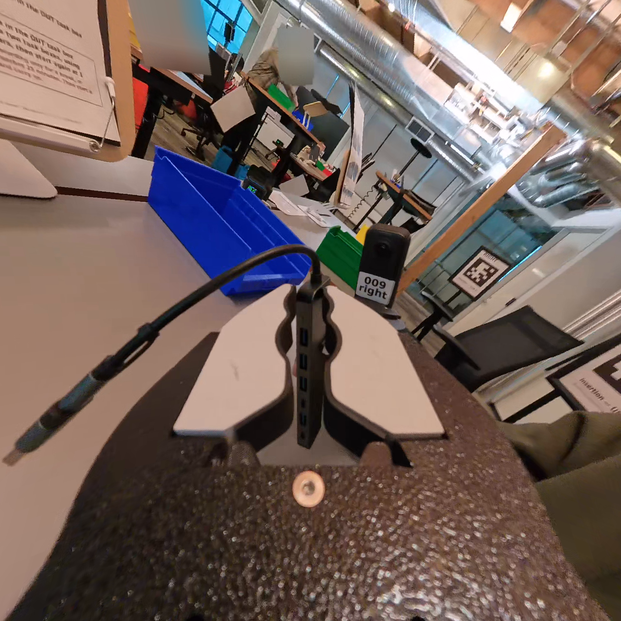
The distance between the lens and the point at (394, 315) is twenty-six centimetres.
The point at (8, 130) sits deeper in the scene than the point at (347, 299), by fourteen centimetres.
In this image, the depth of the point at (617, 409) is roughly fifty-seven centimetres.
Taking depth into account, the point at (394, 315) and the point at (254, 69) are three hundred ninety-one centimetres apart.
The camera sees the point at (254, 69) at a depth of two hundred ninety-five centimetres.
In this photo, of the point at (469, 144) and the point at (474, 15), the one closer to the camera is the point at (474, 15).
